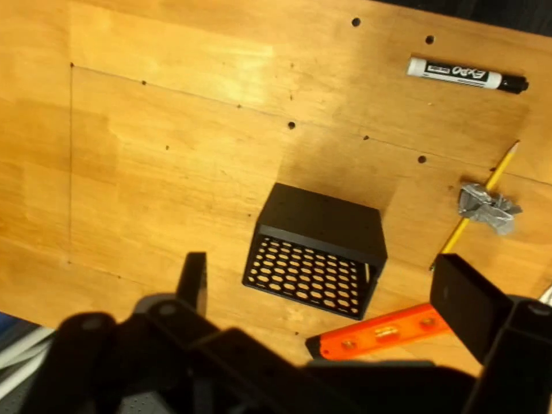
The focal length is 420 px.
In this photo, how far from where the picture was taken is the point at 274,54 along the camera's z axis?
495 millimetres

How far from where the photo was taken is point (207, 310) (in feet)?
2.109

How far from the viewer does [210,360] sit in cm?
8.7

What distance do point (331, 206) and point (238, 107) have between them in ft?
0.550

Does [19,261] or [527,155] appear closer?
[527,155]

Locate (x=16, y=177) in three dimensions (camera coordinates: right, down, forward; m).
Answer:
(-0.394, -0.045, 0.611)

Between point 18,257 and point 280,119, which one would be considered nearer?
point 280,119

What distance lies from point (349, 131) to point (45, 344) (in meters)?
1.059

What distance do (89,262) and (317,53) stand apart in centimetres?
45.9

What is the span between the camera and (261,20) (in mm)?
485

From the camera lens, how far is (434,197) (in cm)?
52.8

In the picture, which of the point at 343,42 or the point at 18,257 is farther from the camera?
the point at 18,257

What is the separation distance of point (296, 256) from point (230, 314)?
0.563 ft

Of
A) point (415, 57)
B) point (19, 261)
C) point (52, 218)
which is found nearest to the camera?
point (415, 57)

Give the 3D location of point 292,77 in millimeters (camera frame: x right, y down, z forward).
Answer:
(18, -153, 502)

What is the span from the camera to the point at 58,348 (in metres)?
0.094

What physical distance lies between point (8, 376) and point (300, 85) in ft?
3.652

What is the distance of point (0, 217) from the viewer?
64.2 cm

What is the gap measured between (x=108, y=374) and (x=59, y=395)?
1.9cm

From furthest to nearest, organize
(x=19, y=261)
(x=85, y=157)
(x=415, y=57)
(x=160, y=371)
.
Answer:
(x=19, y=261)
(x=85, y=157)
(x=415, y=57)
(x=160, y=371)

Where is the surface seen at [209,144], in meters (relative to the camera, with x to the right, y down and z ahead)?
(-0.087, -0.082, 0.547)

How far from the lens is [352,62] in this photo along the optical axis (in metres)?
0.487

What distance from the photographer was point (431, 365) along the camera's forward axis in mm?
100
